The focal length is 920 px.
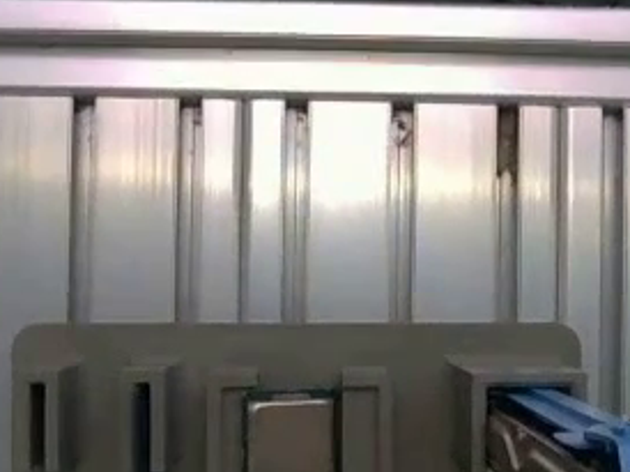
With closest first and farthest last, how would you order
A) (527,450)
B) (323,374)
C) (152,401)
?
(527,450), (152,401), (323,374)

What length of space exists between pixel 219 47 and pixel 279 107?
0.106ft

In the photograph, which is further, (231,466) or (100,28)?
(100,28)

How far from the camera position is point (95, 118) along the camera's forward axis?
346 mm

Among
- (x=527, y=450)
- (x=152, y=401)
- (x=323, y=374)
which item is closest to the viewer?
(x=527, y=450)

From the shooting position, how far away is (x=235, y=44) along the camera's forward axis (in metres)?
0.348

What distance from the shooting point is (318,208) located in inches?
13.55

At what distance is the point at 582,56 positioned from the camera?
35.3 centimetres

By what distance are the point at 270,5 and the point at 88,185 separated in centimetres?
9.7

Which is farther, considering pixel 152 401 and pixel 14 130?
pixel 14 130

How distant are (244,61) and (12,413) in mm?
158

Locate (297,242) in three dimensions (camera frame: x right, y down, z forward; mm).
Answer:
(-6, 3, 345)

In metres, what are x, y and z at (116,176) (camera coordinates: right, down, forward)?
(-0.075, -0.022, 0.345)

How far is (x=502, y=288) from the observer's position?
34.5cm

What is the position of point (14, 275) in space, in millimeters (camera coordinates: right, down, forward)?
(-112, 15, 343)

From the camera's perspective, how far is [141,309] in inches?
13.47

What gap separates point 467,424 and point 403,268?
0.231 ft

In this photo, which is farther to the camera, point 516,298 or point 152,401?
point 516,298

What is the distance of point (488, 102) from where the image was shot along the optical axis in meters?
0.347

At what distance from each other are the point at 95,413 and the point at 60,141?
0.335 feet

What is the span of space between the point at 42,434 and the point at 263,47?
16.2 cm

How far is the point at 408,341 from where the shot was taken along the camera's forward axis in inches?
13.08

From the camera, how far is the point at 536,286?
342mm
